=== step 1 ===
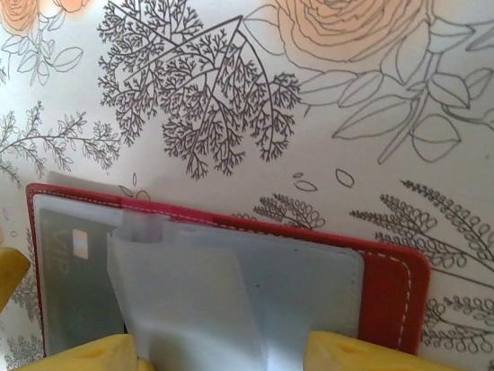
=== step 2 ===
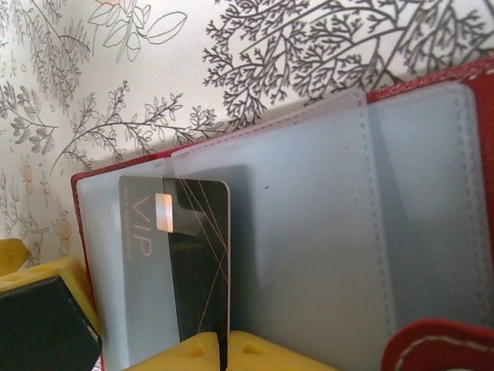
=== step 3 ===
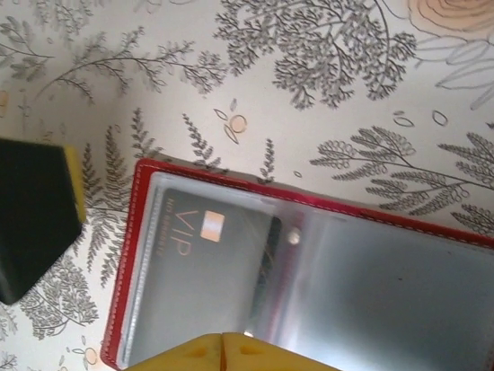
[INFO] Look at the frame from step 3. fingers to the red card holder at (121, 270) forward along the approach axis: 8 centimeters.
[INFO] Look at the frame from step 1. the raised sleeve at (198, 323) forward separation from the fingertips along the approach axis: 2 centimeters.
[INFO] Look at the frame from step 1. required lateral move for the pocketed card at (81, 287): Left.
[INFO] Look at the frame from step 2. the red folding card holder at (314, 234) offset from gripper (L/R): Right: 2 centimeters.
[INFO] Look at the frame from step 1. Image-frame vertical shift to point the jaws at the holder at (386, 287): Up.
